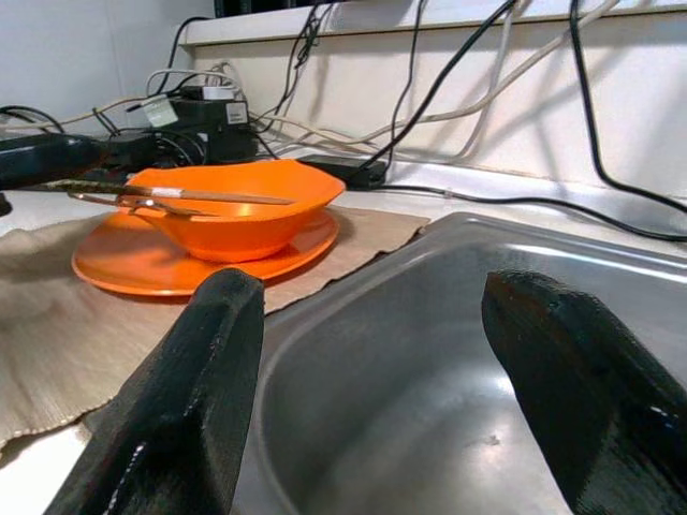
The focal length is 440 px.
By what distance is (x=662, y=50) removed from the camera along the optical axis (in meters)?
0.383

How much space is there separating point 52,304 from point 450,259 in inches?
12.86

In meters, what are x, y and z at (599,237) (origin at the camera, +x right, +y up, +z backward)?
(0.255, 0.019, -0.424)

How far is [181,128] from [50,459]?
24.29 inches

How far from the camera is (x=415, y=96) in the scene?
547 mm

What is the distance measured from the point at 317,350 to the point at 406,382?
0.473 feet

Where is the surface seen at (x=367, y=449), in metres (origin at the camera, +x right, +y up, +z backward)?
(0.020, -0.163, -0.361)

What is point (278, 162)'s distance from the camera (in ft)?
1.495

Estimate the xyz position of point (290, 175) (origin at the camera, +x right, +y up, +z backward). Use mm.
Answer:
(-55, 83, -440)

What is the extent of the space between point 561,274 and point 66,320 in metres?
0.405

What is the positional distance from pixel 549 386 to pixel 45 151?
284 mm

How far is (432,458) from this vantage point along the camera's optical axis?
38.3 centimetres

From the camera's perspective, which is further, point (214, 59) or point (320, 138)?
point (214, 59)

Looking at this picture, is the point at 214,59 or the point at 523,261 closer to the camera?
the point at 523,261

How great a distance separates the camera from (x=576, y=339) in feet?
0.224

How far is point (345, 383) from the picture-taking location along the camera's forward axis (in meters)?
0.332

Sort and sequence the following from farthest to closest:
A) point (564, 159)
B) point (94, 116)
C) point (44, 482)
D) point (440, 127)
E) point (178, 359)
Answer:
point (94, 116), point (440, 127), point (564, 159), point (44, 482), point (178, 359)

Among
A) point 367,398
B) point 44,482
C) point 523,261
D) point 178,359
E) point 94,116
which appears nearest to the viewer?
point 178,359

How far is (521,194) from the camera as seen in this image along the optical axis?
49.9 centimetres

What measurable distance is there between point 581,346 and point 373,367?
0.304 metres

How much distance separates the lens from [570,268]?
39.4 centimetres

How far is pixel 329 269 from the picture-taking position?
343mm

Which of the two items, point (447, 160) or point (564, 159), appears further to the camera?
point (447, 160)
